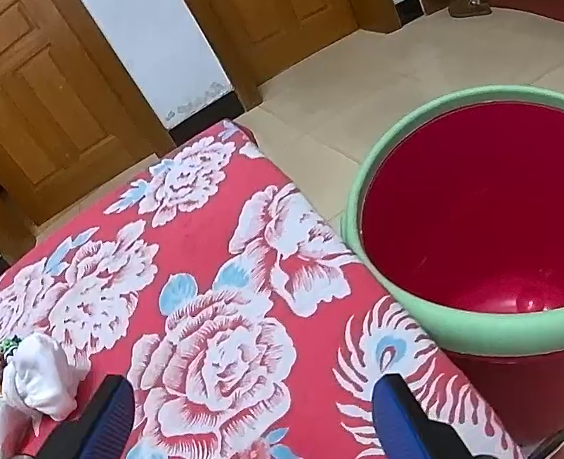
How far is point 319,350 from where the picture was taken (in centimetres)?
21.0

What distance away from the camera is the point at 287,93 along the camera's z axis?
6.346 feet

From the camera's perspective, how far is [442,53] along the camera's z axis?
65.60 inches

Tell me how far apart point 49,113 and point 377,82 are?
149.4 cm

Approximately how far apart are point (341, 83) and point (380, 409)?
183.8cm

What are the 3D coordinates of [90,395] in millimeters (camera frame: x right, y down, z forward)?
(-125, 107, 247)

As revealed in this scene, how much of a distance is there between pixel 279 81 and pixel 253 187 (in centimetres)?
185.8

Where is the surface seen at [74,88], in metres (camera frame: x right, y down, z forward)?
(-0.947, -0.681, 1.774)

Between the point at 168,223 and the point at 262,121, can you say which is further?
the point at 262,121

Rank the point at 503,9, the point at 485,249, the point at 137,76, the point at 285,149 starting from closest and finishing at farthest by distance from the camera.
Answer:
the point at 485,249
the point at 285,149
the point at 137,76
the point at 503,9

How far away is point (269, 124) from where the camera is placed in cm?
176.6

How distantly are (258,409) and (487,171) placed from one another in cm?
30.0

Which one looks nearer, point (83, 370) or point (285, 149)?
point (83, 370)

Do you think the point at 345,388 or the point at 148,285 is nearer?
the point at 345,388

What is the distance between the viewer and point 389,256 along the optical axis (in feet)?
1.145

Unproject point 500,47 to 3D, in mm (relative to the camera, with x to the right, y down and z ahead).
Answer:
(922, -779, 1536)

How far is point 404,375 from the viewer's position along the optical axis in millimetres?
181

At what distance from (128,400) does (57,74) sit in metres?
2.037

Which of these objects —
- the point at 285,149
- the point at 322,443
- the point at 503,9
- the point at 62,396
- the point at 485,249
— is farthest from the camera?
the point at 503,9

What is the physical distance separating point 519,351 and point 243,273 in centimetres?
17.3

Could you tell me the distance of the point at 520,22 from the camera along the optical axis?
5.426ft

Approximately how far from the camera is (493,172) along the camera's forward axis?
366mm

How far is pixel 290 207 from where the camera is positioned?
0.307 metres
